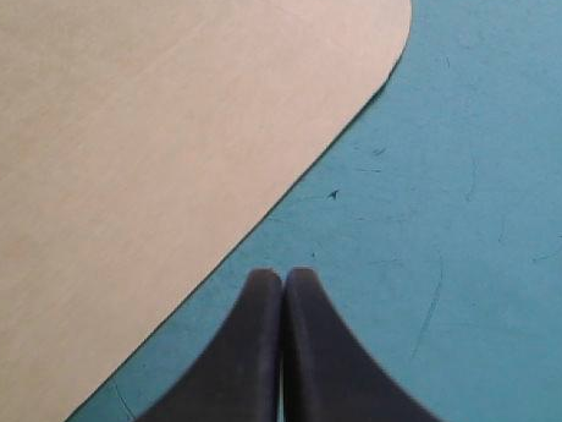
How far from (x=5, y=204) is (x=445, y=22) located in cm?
24.9

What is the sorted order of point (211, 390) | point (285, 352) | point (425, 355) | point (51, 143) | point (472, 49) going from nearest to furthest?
point (211, 390), point (285, 352), point (425, 355), point (51, 143), point (472, 49)

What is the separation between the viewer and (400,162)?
0.291 metres

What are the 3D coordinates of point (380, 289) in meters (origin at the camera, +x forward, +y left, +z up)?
(0.259, -0.042, -0.033)

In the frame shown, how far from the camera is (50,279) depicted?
0.251 metres

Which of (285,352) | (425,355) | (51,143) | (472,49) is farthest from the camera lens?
(472,49)

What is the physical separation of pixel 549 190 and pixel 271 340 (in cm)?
23.4

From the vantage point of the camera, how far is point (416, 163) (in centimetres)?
29.1

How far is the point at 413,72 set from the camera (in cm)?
31.8

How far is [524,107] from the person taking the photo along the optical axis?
311mm

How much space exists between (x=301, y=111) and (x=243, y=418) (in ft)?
0.789

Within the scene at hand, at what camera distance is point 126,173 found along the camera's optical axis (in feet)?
0.909

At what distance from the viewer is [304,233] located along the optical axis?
0.269 m

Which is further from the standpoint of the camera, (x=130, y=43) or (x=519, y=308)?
(x=130, y=43)

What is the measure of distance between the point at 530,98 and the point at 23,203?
254 millimetres

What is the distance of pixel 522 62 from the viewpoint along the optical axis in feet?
1.071

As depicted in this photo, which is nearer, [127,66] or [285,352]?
[285,352]

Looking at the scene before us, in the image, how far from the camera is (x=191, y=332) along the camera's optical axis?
0.805 ft

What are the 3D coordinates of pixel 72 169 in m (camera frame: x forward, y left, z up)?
(0.276, 0.095, 0.019)

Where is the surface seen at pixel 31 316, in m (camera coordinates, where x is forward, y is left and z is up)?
(0.244, 0.099, -0.041)

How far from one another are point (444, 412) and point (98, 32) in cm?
24.6

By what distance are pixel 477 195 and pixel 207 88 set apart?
14.2 cm

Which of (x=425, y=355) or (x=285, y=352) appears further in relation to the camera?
(x=425, y=355)
